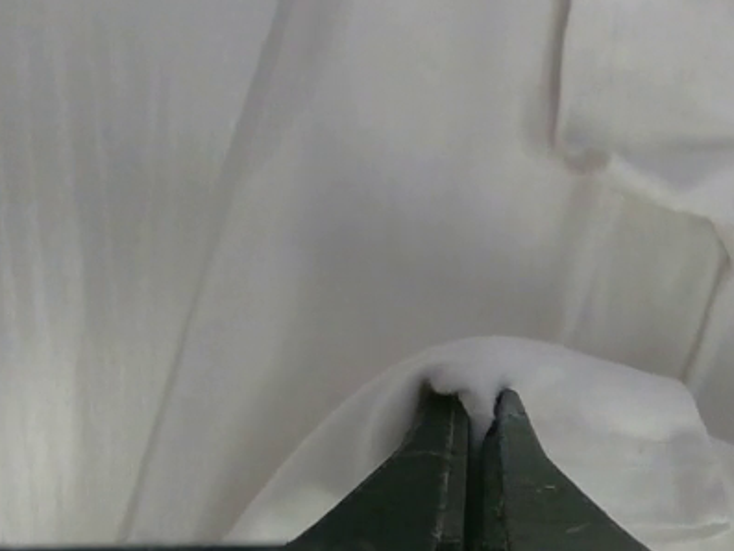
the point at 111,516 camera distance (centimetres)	20.9
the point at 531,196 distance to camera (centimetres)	22.7
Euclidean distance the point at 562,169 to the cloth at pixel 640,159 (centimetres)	2.8
